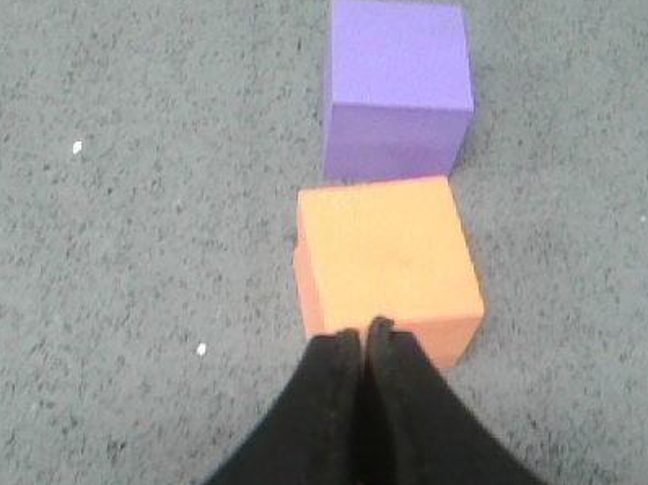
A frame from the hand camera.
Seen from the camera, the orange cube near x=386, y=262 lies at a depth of 29.2 centimetres.
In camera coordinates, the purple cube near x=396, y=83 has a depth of 33.5 centimetres.
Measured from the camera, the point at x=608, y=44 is 43.8 centimetres away.
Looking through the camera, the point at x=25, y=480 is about 30.8 centimetres away.
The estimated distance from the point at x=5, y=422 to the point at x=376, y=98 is 19.3 centimetres.
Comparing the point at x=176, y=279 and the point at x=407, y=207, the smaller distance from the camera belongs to the point at x=407, y=207.
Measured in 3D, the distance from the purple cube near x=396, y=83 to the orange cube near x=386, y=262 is 8.7 centimetres.
